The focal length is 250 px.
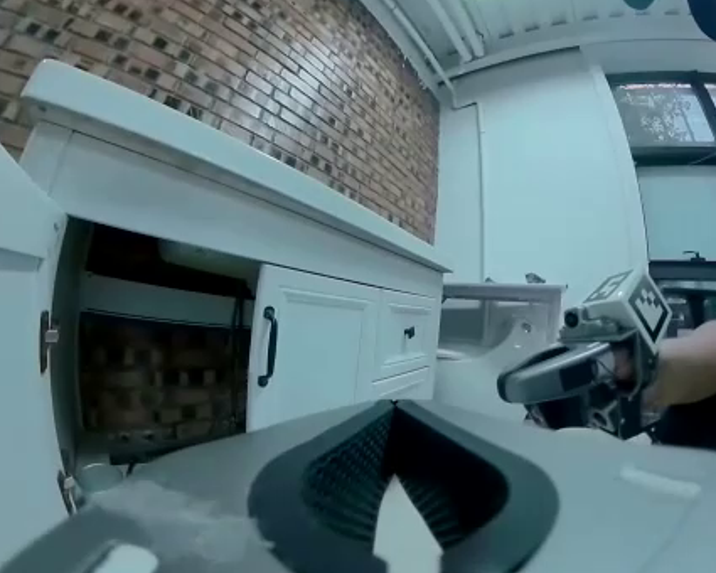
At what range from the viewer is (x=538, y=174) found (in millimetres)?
1597

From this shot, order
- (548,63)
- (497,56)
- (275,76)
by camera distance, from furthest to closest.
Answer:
1. (497,56)
2. (548,63)
3. (275,76)

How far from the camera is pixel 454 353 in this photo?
1071 millimetres

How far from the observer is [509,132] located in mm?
1773

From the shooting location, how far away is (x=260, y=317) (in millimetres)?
377

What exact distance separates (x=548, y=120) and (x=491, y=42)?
122.6cm

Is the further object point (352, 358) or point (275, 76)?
point (275, 76)

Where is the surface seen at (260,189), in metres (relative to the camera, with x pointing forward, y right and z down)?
(0.350, -0.146, -0.141)

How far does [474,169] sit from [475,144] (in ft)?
0.926

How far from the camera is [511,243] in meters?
1.694

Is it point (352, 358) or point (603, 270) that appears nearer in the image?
point (352, 358)

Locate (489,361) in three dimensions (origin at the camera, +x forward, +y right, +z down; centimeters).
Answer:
(102.6, 57.7, 34.3)

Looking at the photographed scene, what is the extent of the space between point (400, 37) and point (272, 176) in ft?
7.678

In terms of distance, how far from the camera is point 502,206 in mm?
1761

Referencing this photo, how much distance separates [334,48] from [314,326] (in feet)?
4.621

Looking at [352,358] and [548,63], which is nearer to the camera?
[352,358]

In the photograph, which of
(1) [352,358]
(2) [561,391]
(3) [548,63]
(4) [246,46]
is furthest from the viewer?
(3) [548,63]

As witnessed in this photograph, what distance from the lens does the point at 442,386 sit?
997mm

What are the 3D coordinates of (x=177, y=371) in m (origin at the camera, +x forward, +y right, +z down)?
(0.617, -0.496, 0.238)

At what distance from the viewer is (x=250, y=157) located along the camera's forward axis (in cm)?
32.0

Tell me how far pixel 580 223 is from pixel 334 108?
176.7cm

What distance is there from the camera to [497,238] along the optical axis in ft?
5.785

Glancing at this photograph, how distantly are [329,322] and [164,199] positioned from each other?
1.128ft
